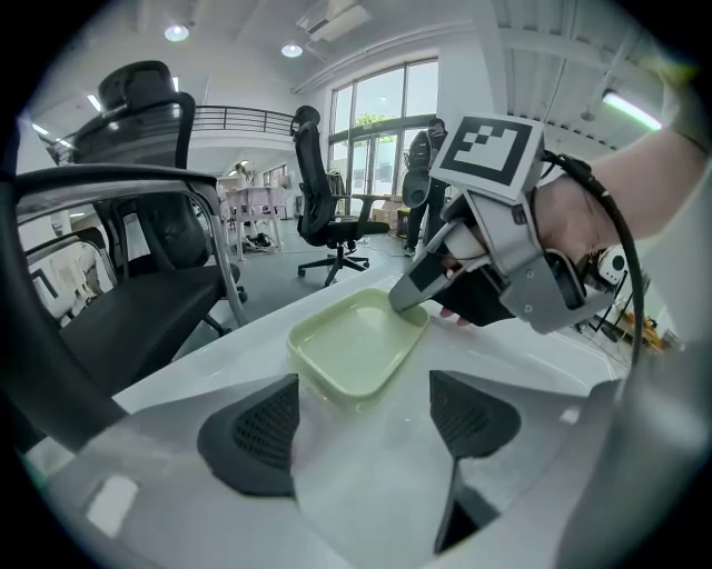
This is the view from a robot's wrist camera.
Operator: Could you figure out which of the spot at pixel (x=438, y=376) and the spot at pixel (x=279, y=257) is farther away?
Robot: the spot at pixel (x=279, y=257)
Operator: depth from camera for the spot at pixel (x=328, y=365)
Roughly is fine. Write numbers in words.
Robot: twelve centimetres
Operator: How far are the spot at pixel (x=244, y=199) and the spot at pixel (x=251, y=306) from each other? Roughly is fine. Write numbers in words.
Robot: one hundred twenty-two centimetres
